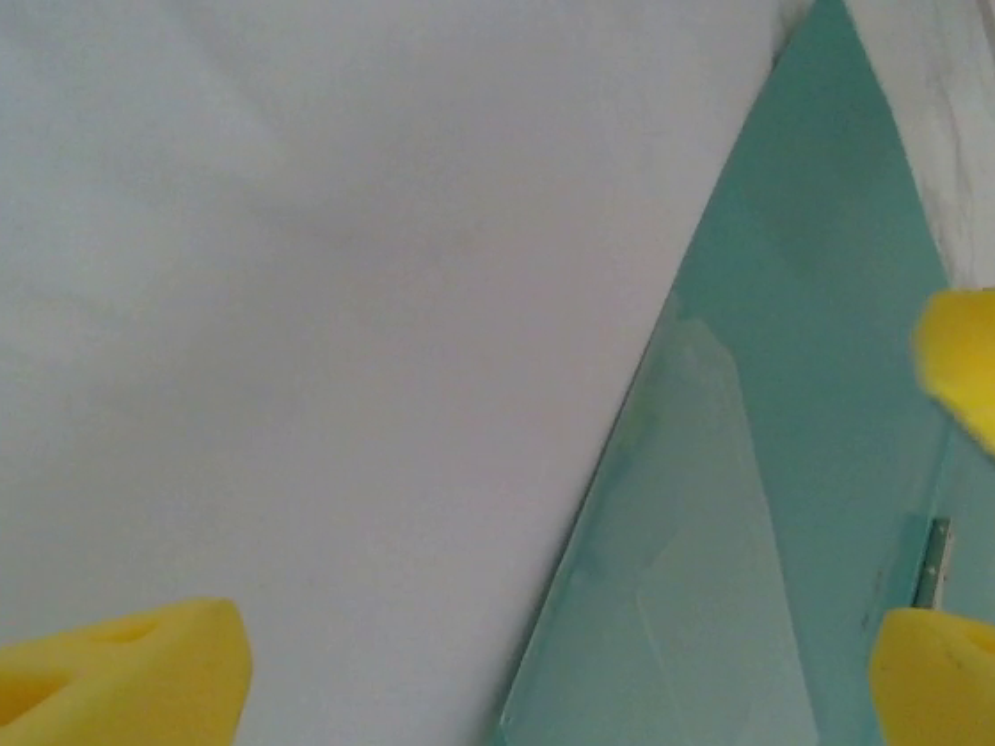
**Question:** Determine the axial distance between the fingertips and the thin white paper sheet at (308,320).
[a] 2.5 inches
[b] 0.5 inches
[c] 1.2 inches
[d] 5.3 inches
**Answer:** a

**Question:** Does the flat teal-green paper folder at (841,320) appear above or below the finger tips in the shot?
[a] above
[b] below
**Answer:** a

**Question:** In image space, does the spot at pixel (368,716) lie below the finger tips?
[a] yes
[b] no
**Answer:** a

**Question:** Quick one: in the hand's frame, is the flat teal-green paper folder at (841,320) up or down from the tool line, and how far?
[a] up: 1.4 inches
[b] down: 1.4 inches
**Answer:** b

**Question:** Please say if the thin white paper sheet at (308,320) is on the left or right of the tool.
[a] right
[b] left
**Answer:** b

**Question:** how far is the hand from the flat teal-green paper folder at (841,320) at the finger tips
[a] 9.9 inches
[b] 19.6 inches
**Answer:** a

